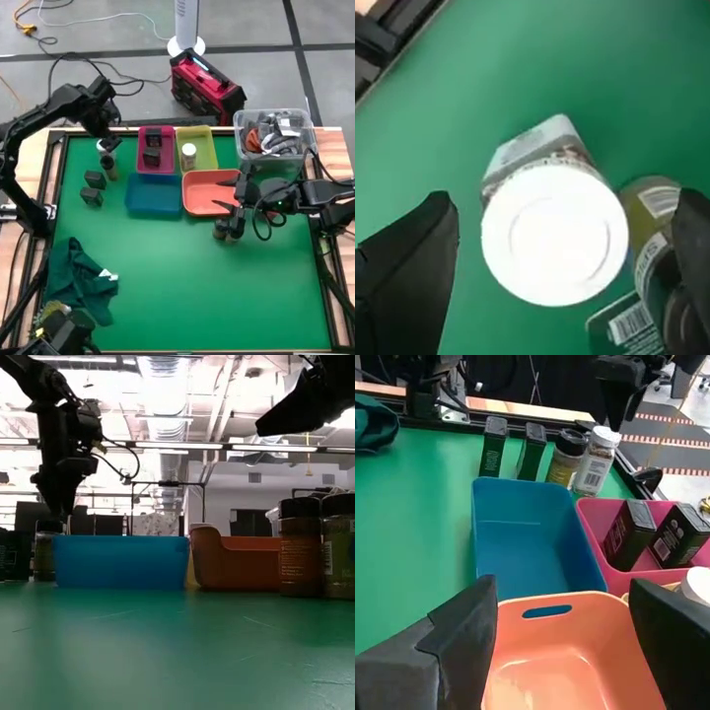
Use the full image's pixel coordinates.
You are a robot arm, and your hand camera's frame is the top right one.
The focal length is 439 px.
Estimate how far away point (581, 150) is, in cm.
17.2
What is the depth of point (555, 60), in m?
0.234
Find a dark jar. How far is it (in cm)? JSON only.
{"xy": [648, 215], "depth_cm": 19.3}
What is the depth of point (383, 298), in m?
0.063
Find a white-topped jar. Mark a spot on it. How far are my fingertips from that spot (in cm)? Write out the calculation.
Where the fingertips would meet: pixel (563, 214), depth ≈ 11.0 cm
White-topped jar: pixel (552, 227), depth ≈ 14.0 cm
Forward = object depth − fingertip depth = 14.0 − 11.0 = 3.0 cm
Right of the fingertips ≈ -0.1 cm
Down from the fingertips ≈ 0.9 cm
Total distance = √(forward² + right² + down²) = √(3.0² + (-0.1)² + 0.9²) = 3.1 cm
